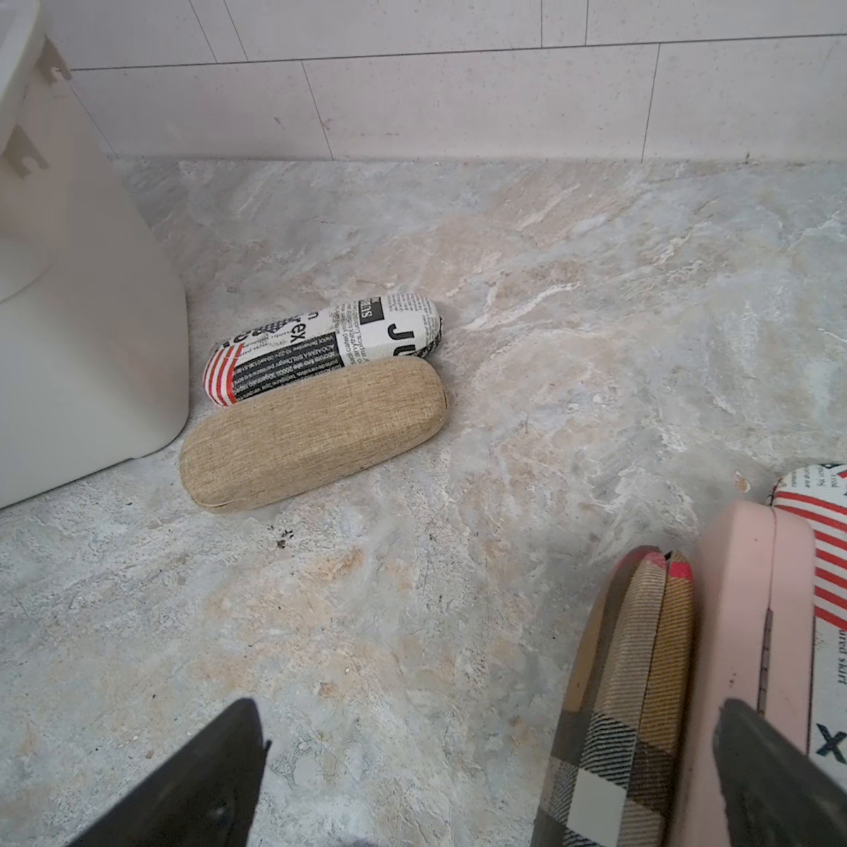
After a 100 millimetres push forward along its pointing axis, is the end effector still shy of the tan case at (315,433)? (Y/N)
Y
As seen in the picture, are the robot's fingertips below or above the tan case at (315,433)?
below
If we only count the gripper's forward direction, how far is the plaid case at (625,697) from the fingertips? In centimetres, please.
5.0 centimetres
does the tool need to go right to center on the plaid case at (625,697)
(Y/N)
Y
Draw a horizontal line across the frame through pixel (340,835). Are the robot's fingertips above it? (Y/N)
Y
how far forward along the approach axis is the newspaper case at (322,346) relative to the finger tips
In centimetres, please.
24.0 centimetres
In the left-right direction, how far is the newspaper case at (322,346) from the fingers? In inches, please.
left 4.1 inches
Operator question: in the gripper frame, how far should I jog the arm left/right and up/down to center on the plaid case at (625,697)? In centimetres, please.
right 4.9 centimetres, down 5.8 centimetres
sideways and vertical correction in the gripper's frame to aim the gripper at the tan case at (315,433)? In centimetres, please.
left 9.8 centimetres, down 2.7 centimetres
